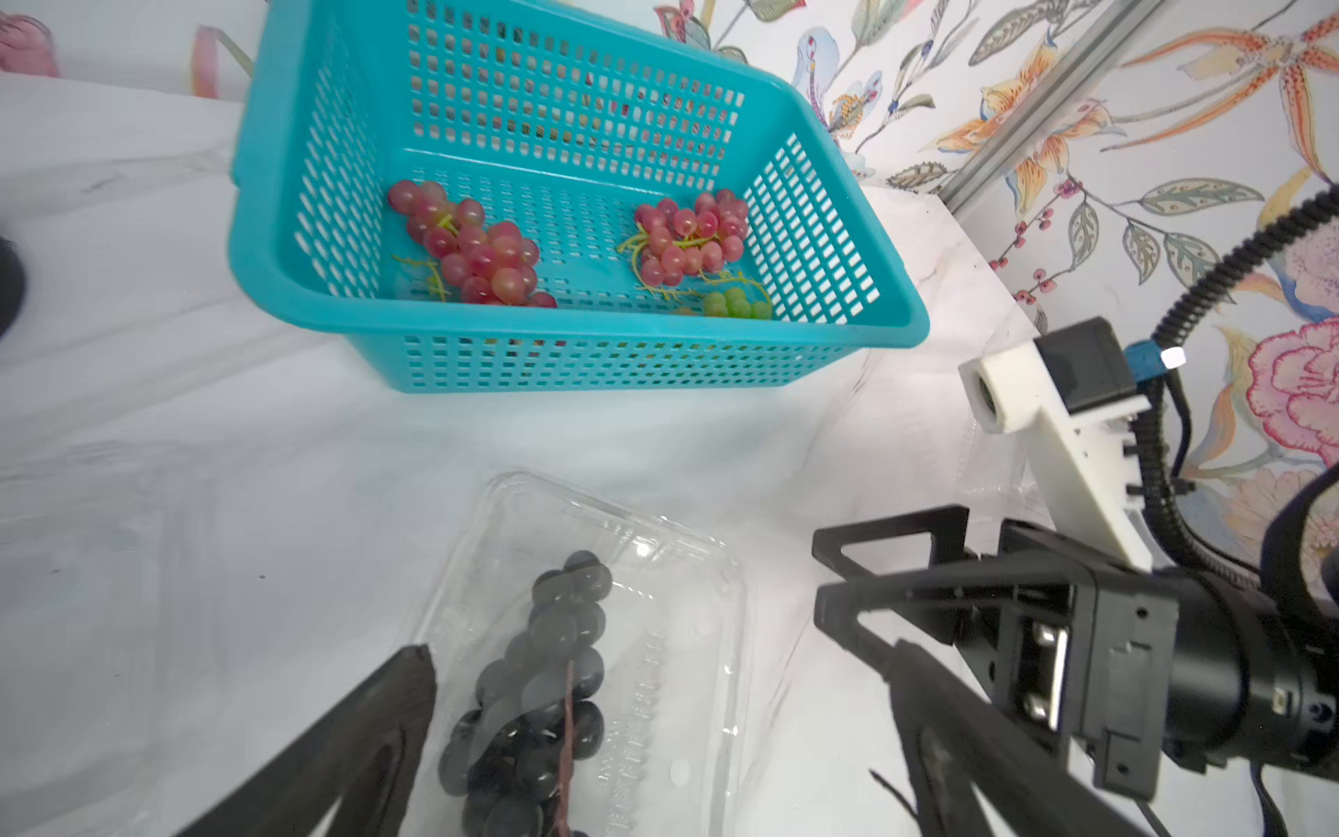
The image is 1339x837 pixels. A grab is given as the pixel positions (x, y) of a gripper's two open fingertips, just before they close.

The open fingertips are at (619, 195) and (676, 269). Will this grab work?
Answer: No

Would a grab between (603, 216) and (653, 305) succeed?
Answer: No

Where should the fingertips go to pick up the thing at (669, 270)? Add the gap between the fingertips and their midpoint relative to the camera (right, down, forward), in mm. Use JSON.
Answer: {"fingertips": [[626, 212], [689, 289]], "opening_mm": 81, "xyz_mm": [-5, -116, 369]}

